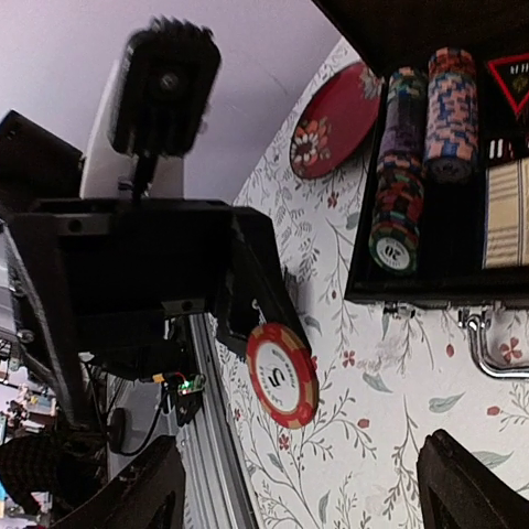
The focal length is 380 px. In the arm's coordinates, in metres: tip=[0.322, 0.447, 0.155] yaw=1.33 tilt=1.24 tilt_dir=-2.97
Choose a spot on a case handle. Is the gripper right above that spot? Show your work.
Case handle: pixel (476, 324)
Where the gripper would land: (501, 447)
Error right in the picture ≈ 0.009 m, after correcting for the viewing angle (in raw pixels, the point is left of the landing spot)
Error up in the picture ≈ 0.067 m
Picture right, in the arm's axes = (cos(yaw), sin(yaw)) = (cos(1.33), sin(1.33)) = (0.238, 0.971)
Picture up, in the arm's axes = (-sin(yaw), cos(yaw)) = (-0.971, 0.238)
Move = error right × picture right + error up × picture up = 0.009 × (0.238, 0.971) + 0.067 × (-0.971, 0.238) = (-0.063, 0.025) m
Target = tip + move = (0.322, 0.447) + (-0.063, 0.025) = (0.259, 0.472) m
Distance to move = √((-0.063)² + 0.025²) = 0.068 m
Lined up (within 0.02 m)? 0.068 ≥ 0.02, so no
